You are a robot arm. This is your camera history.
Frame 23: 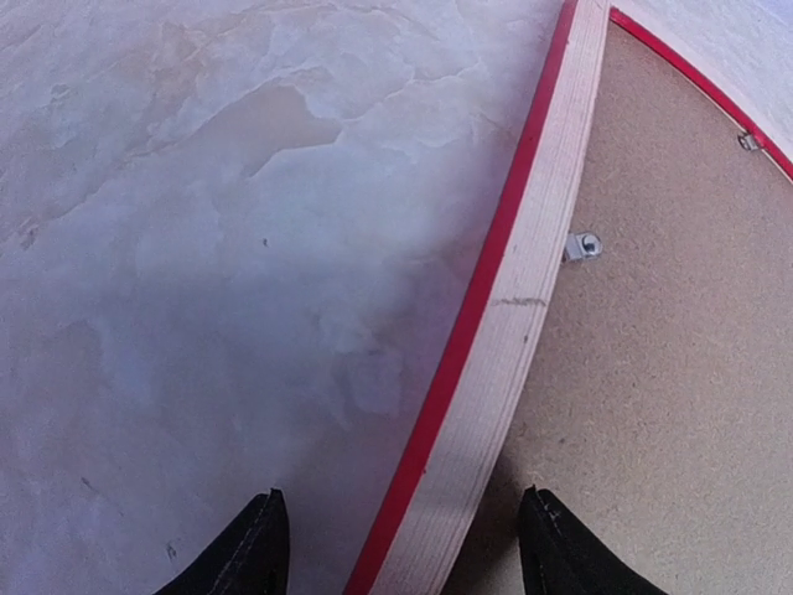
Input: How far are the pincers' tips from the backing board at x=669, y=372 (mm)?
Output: 93
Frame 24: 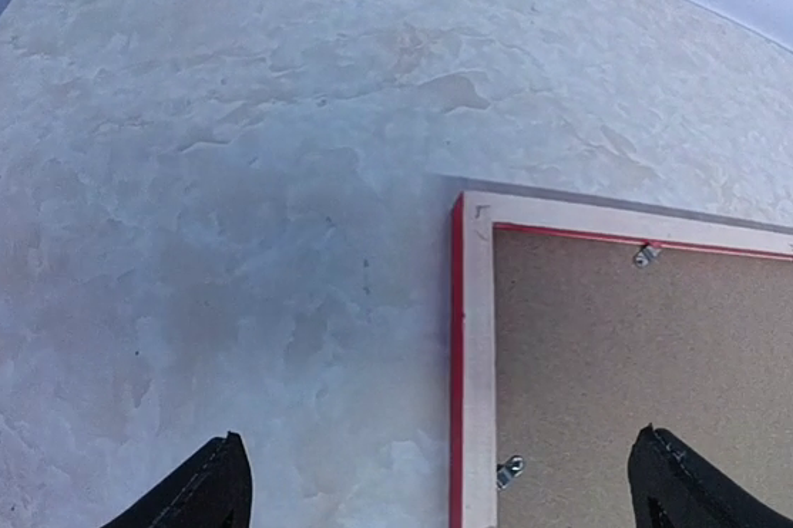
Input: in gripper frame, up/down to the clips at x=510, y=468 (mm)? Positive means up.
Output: -103
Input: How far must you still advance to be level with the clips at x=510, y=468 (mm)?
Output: 71
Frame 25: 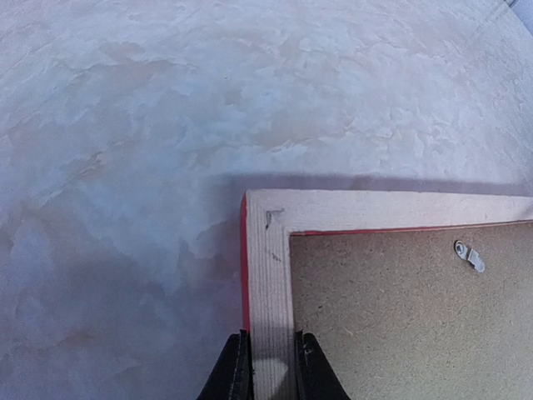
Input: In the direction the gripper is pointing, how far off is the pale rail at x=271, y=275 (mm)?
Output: 11
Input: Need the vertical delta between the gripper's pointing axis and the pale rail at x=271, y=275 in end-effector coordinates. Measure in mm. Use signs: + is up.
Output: +24
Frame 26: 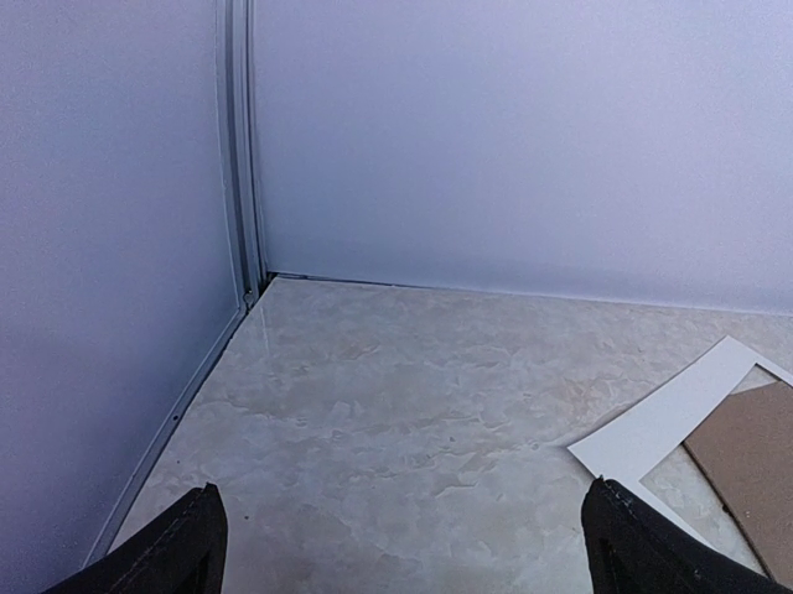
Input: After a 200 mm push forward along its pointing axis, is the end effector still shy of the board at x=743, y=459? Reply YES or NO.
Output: NO.
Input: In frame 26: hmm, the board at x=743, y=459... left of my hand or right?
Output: right
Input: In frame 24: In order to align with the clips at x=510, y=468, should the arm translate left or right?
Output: right
